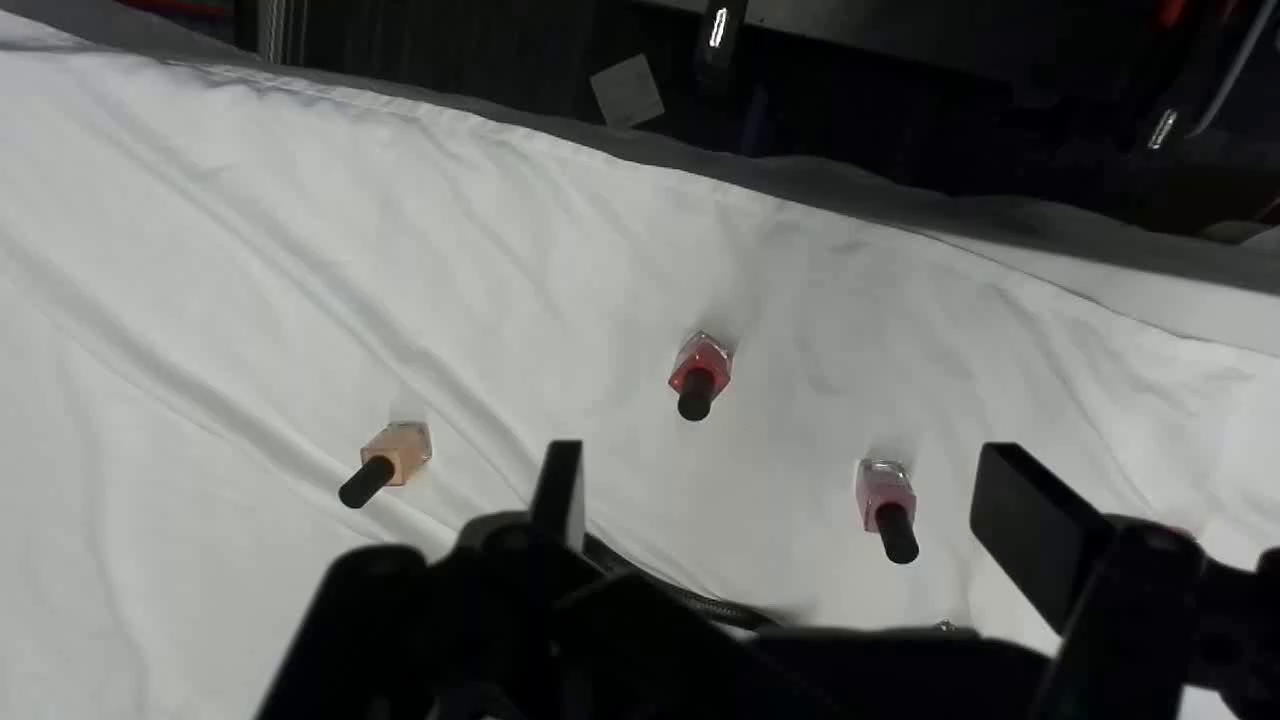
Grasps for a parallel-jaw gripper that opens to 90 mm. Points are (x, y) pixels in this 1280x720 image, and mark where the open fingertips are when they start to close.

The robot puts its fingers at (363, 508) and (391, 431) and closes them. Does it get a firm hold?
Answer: Yes

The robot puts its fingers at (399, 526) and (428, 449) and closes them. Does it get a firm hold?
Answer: No

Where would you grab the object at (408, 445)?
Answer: [[355, 433], [402, 507]]

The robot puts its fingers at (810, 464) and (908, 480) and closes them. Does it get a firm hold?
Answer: No

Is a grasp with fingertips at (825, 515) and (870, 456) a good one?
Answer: No

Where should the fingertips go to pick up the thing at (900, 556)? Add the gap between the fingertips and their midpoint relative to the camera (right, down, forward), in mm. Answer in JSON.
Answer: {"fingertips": [[868, 546], [921, 492]], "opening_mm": 45, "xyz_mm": [143, 89, 419]}

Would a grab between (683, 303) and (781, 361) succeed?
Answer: No

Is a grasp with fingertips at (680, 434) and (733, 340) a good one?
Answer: Yes

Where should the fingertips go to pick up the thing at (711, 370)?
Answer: [[640, 359], [759, 405]]

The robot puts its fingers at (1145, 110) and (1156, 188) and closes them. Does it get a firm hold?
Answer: No

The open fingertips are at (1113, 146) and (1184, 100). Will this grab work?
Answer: Yes

